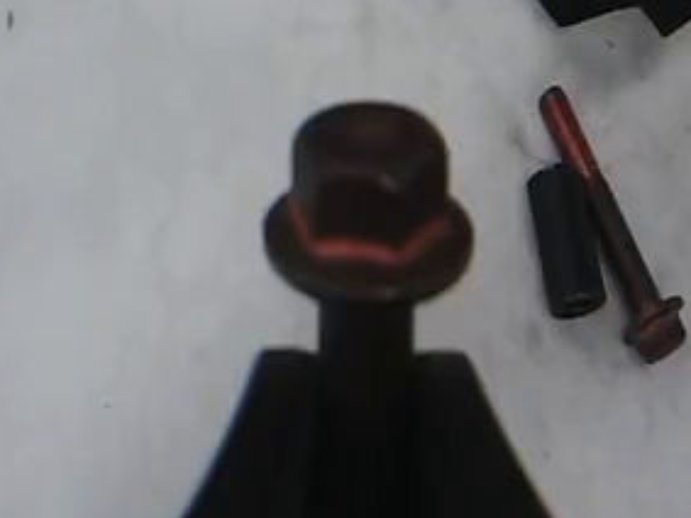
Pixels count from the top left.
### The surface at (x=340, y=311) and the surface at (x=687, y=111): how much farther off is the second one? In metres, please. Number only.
0.28

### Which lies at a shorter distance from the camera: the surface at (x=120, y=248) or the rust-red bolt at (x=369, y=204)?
rust-red bolt at (x=369, y=204)

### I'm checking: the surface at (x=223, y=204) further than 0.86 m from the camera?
No.

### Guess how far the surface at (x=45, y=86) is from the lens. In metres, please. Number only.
0.35

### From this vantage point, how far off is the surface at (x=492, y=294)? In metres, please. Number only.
0.35

